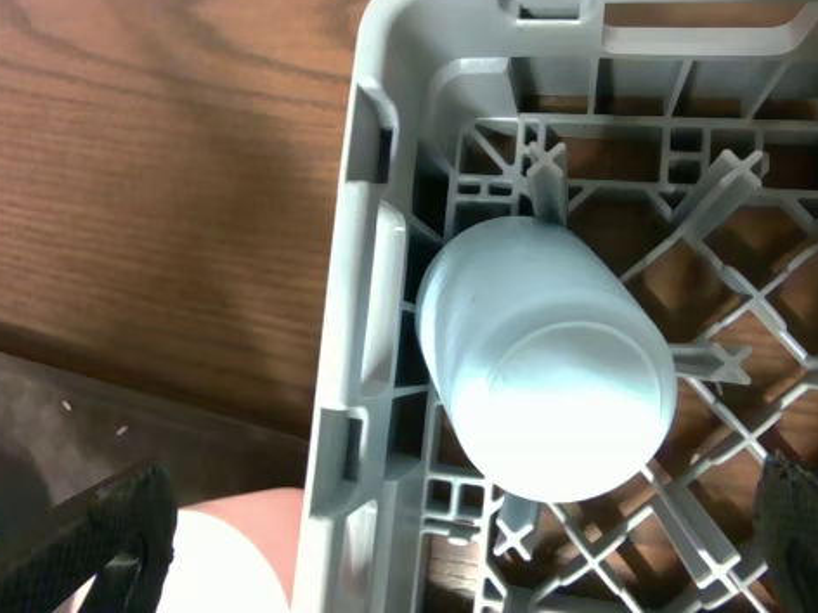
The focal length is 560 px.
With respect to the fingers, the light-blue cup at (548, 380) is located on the right.
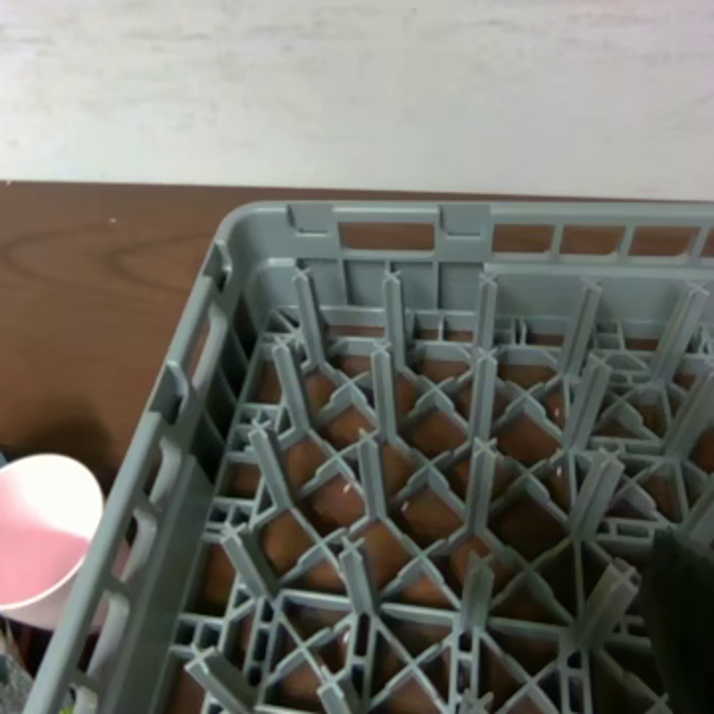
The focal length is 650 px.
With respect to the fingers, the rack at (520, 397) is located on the right.
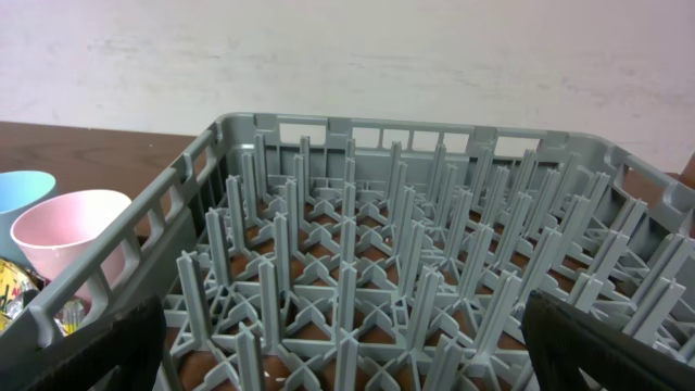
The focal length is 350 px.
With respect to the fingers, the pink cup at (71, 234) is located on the left.
